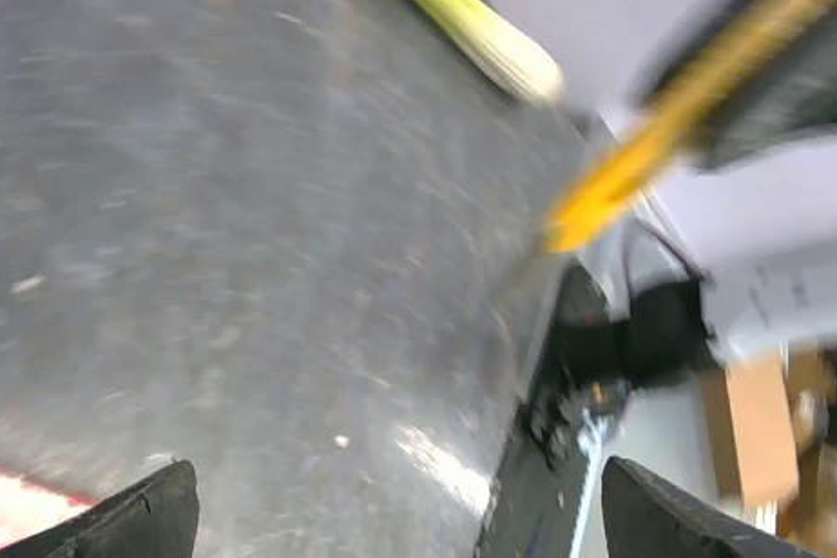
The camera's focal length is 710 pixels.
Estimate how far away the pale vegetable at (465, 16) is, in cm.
57.4
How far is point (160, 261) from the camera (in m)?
0.385
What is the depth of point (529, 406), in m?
0.611
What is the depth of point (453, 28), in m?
0.590
